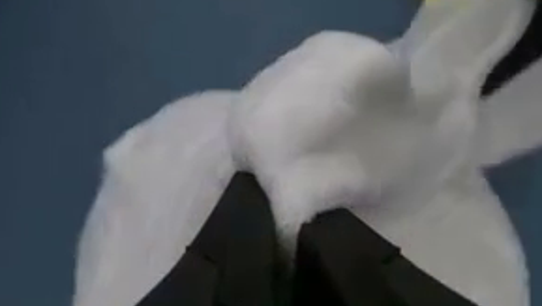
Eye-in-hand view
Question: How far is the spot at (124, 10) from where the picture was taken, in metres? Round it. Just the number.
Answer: 0.54

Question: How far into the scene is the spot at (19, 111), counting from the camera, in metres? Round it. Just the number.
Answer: 0.51

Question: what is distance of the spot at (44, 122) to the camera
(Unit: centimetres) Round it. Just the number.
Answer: 51

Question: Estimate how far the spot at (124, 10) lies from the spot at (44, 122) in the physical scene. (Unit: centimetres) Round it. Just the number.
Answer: 12

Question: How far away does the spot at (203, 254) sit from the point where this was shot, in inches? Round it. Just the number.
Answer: 3

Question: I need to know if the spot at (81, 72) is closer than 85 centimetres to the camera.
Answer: yes

